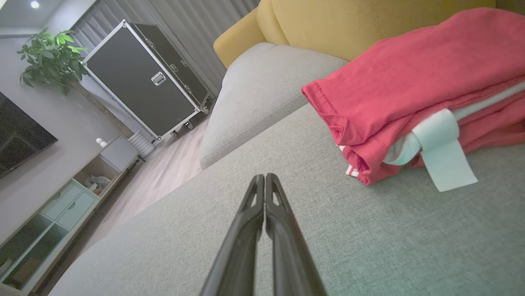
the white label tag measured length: 5.5 cm
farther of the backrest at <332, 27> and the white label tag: The backrest
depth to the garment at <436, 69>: 15.2 cm
